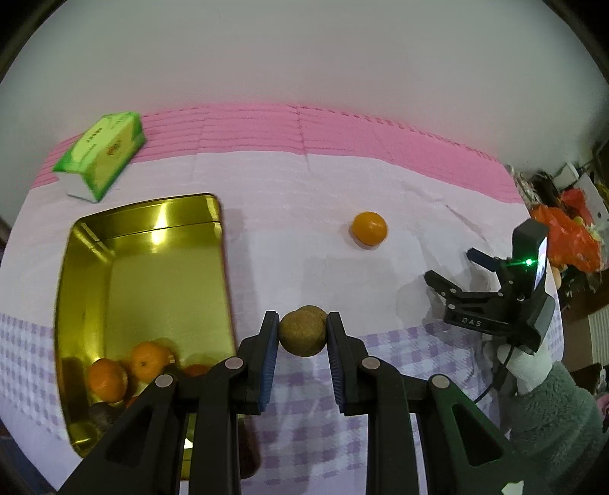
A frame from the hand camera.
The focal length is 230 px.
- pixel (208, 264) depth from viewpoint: 21.2 cm.
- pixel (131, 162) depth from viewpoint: 25.7 cm.
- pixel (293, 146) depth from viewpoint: 30.9 cm.
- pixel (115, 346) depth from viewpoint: 15.7 cm.
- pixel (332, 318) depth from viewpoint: 10.7 cm.
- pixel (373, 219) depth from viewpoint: 23.4 cm.
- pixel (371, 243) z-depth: 24.3 cm.
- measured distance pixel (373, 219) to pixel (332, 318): 15.6 cm.
